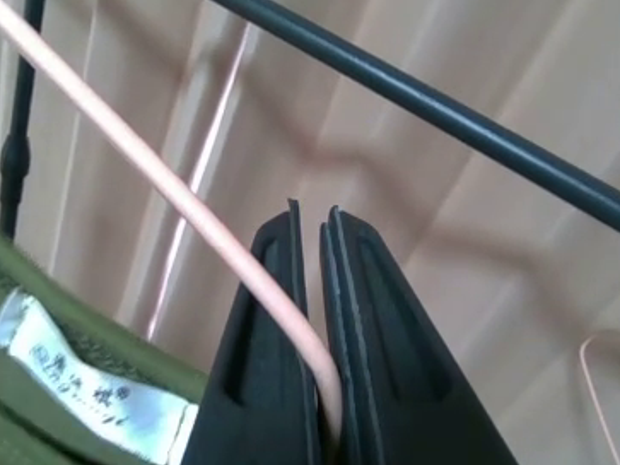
**Question:** Is it the case that point (330, 122) is closer to the camera than point (123, 217)? Yes or no?
**Answer:** Yes.

**Question:** Is it the case that point (161, 229) is closer to the camera than point (559, 135)? Yes or no?
**Answer:** No.

**Question:** Is it the case that point (81, 253) is closer to the camera than point (542, 392)? Yes or no?
**Answer:** No.

**Question:** Distance of point (265, 199) from the lens? In m, please.
**Answer:** 0.654m.

**Question:** Point (161, 229) and point (542, 392): distance? In m, please.
**Answer:** 0.514m.

